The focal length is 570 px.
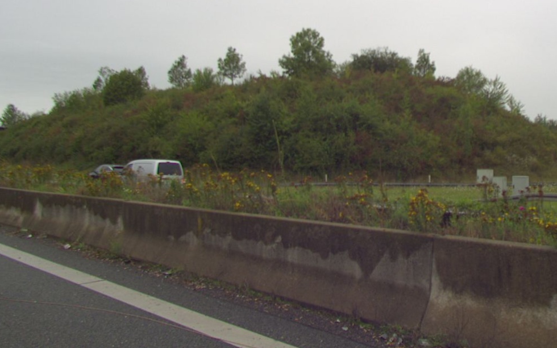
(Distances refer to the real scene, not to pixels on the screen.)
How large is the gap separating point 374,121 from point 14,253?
176ft

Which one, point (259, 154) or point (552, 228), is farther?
point (259, 154)

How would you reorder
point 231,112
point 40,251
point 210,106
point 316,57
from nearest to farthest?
point 40,251 < point 231,112 < point 210,106 < point 316,57

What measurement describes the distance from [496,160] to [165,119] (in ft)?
131

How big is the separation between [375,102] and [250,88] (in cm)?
1809

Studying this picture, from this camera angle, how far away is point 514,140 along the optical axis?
6345cm

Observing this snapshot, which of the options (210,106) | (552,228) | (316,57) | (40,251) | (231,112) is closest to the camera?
(552,228)

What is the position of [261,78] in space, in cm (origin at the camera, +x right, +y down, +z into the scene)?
(-230, -1278, 7861)

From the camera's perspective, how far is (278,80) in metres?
76.6

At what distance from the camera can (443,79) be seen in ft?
250

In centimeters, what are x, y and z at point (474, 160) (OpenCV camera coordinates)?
(2123, -140, 5944)

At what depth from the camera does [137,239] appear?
8688mm

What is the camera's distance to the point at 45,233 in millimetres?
11345

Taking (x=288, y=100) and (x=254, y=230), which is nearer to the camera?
(x=254, y=230)

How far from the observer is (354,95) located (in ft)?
227

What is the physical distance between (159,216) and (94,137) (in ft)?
247

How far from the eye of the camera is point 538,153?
64878 millimetres

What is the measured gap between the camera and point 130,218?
29.4ft

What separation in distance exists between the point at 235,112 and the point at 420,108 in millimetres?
21789

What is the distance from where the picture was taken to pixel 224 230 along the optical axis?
6.94m

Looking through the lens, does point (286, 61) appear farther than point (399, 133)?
Yes

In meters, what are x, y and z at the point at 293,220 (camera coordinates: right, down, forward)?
(0.17, 0.47, 6.06)

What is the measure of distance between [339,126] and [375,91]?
14.8 m
